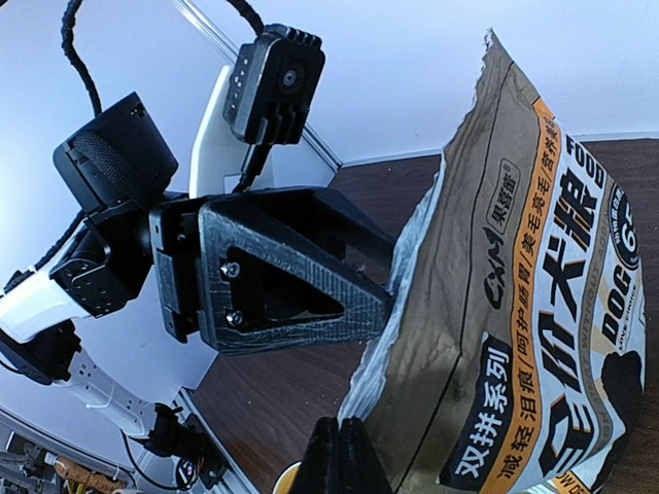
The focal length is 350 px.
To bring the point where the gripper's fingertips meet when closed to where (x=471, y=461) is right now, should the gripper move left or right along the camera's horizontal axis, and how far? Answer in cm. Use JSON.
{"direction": "right", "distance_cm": 4.6}

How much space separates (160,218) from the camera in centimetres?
13.4

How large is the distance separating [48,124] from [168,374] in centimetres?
63.3

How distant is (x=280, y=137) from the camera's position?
159 millimetres

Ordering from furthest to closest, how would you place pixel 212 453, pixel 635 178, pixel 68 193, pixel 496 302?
pixel 68 193, pixel 212 453, pixel 635 178, pixel 496 302

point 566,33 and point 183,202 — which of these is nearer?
point 183,202

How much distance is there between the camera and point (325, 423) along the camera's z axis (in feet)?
0.279

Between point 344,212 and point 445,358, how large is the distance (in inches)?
3.35

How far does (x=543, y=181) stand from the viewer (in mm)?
165

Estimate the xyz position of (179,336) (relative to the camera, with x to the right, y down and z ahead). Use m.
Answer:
(-0.073, 0.043, 0.150)

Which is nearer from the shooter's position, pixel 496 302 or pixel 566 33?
pixel 496 302

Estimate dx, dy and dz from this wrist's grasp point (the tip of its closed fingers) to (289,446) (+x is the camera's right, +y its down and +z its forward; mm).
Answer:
(-69, 248, 371)

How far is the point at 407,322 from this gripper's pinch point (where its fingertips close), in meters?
0.040

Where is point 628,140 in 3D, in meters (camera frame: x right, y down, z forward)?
(0.454, -0.161, 0.388)

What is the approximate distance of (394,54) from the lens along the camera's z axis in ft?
1.870

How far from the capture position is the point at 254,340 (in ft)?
0.452

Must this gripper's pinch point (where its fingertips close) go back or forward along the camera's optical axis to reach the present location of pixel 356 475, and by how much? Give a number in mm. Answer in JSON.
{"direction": "back", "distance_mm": 30}

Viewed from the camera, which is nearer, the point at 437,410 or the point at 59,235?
the point at 437,410

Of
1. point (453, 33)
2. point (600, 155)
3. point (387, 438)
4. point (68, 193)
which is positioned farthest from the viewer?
point (68, 193)

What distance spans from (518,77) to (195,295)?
0.209 meters

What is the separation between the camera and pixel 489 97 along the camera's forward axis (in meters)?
0.155

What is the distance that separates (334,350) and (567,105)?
55.3 centimetres

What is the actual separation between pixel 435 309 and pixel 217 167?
121 millimetres

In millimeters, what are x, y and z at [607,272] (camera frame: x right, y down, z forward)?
(179, 18, 181)

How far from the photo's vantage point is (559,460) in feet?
0.388

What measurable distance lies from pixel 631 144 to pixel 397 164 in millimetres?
495

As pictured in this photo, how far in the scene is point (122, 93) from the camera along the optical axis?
62.5 cm
